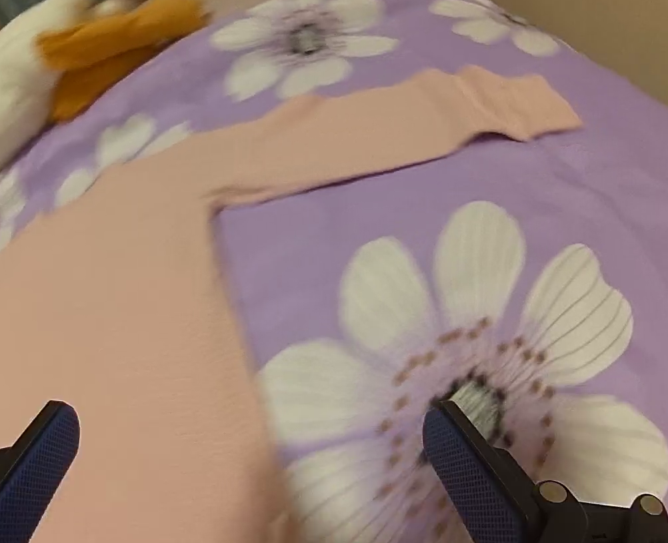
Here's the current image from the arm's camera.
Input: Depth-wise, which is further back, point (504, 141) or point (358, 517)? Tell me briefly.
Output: When point (504, 141) and point (358, 517) are compared by camera distance, the farther is point (504, 141).
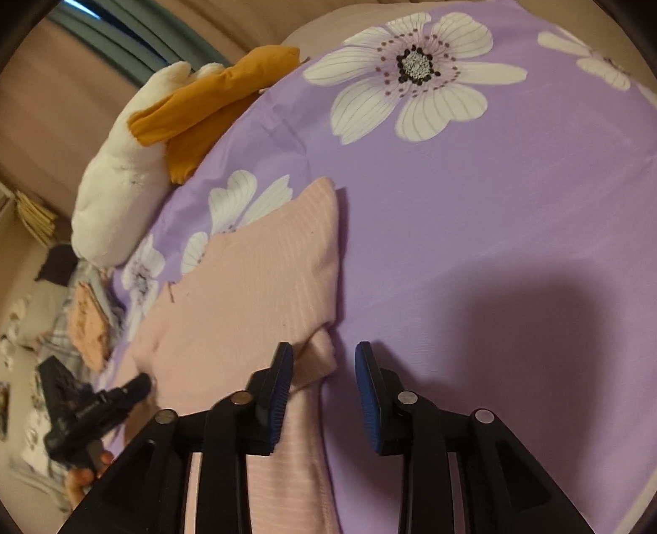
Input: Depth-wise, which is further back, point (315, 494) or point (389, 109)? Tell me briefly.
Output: When point (315, 494) and point (389, 109) are compared by camera distance, the farther is point (389, 109).
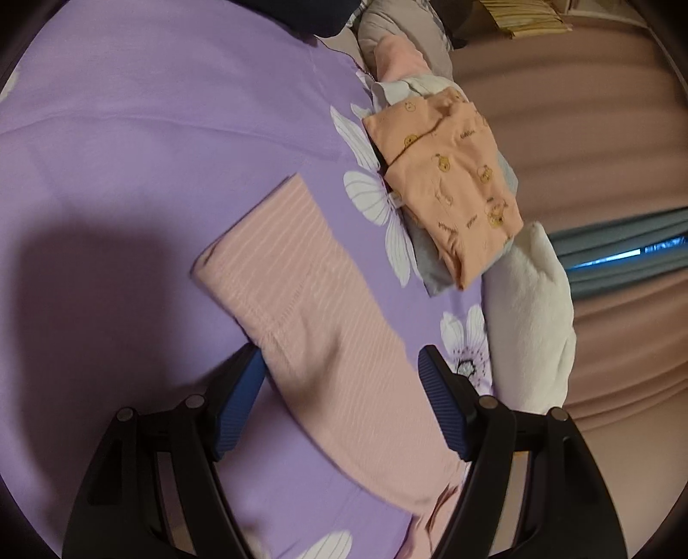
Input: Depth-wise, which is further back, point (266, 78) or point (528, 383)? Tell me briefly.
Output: When point (266, 78) and point (528, 383) are compared by camera distance, the farther is point (528, 383).
